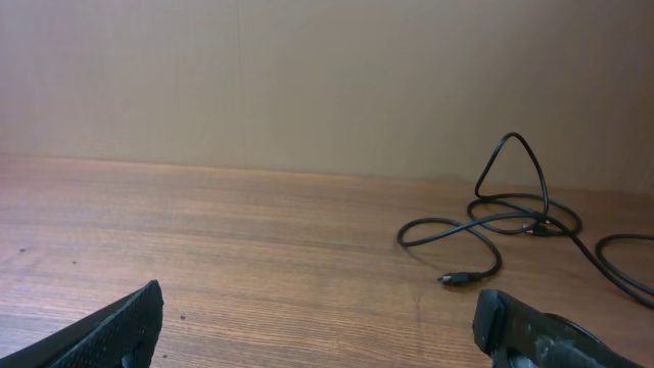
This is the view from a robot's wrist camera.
> How far away from the fingertips is the plug at (455, 279) (meters)? No need to be exact. Number only.
0.32
